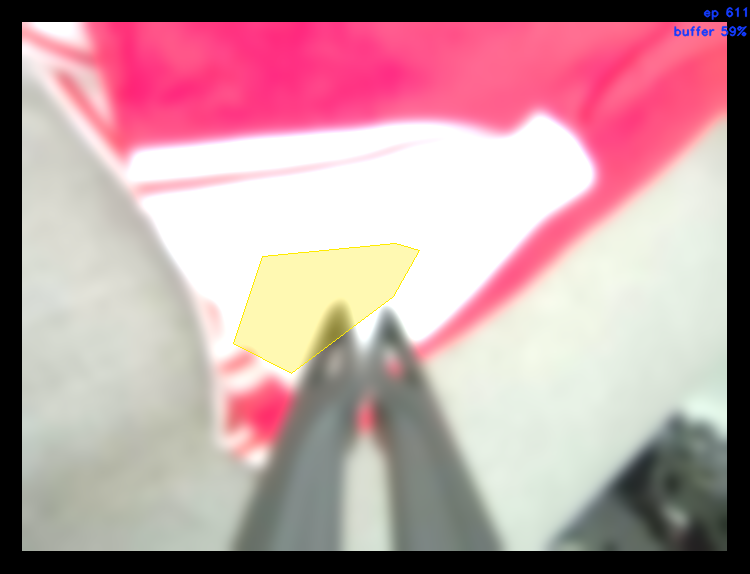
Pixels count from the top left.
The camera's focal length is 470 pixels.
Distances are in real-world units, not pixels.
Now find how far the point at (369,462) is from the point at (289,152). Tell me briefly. Estimated: 12.4 cm.
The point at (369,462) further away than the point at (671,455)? no
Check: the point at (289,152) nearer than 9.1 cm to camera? no
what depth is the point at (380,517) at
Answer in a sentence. The depth is 18.8 cm.
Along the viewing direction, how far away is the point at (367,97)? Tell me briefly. About 18.4 cm.
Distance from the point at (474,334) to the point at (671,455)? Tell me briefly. 45.9 cm
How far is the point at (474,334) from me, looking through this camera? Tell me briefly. 21.9 cm.
